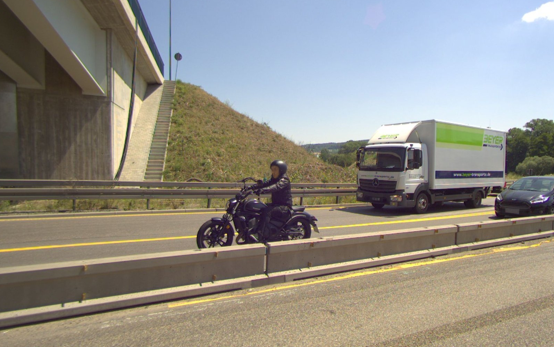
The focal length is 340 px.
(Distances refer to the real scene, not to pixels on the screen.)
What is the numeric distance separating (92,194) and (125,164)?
23.8 feet

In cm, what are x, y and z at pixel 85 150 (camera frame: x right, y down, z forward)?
(-816, -97, 1503)

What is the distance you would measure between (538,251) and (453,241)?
160 cm

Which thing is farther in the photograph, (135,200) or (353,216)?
(135,200)

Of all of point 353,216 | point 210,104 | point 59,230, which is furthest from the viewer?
point 210,104

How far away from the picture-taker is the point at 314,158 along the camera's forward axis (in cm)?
2421

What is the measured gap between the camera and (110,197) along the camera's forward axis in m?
11.0

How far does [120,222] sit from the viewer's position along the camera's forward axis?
8463 mm

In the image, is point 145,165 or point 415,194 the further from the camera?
point 145,165

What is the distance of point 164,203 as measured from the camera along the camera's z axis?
13.2 meters

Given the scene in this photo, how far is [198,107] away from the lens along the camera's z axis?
2351 cm

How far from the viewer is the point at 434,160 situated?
12.9m

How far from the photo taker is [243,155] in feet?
67.7

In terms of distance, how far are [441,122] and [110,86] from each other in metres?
14.1

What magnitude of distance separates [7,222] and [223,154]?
12269mm

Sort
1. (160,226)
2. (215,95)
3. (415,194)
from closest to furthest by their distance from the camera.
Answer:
1. (160,226)
2. (415,194)
3. (215,95)

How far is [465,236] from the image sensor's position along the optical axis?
6668 mm

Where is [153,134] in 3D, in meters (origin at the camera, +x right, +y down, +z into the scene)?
(-7.00, -2.13, 19.82)

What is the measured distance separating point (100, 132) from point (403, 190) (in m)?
12.8

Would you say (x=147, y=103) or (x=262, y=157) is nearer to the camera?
(x=262, y=157)

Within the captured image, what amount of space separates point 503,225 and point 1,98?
1729cm

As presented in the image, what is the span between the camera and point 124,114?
18.6m

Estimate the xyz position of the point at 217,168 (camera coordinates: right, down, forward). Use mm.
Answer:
(-3176, -265, 18636)
